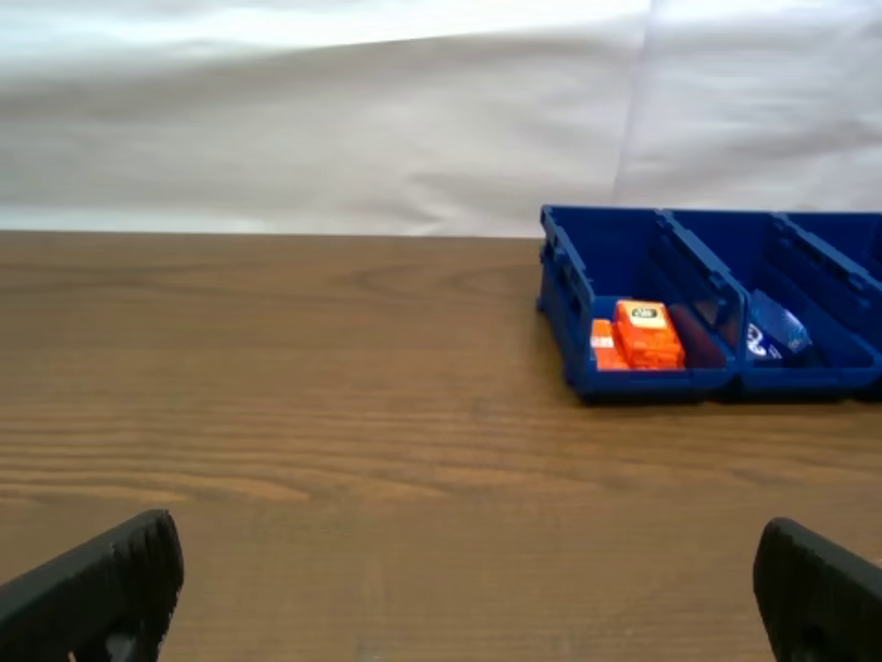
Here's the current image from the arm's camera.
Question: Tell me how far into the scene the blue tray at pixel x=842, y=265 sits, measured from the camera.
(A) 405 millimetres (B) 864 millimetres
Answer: A

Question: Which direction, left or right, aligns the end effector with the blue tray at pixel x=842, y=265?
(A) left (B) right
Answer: B

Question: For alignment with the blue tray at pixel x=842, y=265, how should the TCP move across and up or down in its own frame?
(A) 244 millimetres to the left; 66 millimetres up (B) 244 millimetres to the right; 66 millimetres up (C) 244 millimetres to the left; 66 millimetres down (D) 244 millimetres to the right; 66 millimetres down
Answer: D

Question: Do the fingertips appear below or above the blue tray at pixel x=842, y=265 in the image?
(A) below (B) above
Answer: A

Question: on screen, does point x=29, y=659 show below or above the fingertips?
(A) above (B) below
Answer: B

